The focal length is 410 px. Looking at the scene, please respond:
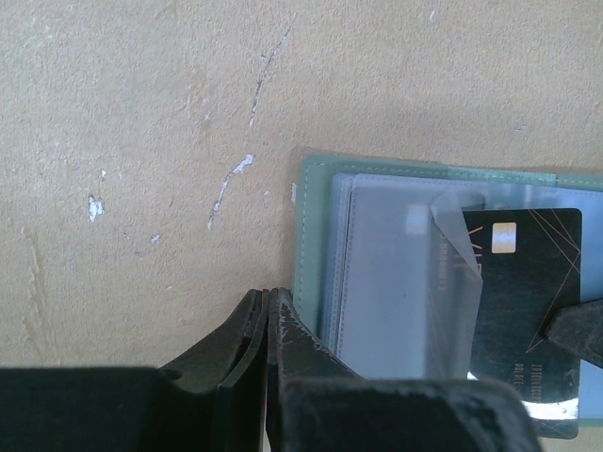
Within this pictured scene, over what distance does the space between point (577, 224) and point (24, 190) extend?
0.637 feet

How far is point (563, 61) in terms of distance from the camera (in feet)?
0.521

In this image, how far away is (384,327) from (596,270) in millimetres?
89

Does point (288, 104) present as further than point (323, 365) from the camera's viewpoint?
Yes

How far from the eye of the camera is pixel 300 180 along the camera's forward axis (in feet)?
0.487

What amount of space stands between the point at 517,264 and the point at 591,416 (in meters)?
0.094

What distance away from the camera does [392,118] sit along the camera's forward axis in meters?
0.151

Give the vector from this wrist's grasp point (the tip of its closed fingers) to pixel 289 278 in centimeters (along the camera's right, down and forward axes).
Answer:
(0.7, -0.7, 0.5)

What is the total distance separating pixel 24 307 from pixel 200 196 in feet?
0.241

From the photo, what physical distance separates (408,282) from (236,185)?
0.238ft

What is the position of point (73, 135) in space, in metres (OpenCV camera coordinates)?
(-0.077, -0.031, 0.134)

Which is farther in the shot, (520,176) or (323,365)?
(520,176)

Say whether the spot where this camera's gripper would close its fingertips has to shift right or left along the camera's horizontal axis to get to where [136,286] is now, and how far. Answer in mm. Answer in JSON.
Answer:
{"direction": "left", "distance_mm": 48}

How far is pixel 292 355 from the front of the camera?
83 mm

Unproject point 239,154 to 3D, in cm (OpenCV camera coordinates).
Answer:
(-2.2, -2.5, 14.4)

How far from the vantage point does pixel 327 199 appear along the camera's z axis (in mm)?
150

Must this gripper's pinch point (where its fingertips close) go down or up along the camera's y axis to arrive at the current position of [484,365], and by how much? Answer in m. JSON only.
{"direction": "down", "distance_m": 0.026}

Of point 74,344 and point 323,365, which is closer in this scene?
point 323,365

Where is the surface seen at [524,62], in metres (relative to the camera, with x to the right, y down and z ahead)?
(0.085, -0.062, 0.156)

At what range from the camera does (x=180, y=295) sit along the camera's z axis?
0.147 meters

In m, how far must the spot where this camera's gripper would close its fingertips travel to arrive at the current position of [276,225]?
0.027

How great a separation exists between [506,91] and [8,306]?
0.199 metres

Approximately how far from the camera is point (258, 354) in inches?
3.39

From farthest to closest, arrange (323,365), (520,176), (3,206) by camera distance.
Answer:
(520,176) → (3,206) → (323,365)

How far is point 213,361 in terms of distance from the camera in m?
0.079

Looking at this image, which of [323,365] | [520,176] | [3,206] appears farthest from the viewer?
[520,176]

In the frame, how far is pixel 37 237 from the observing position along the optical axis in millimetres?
137
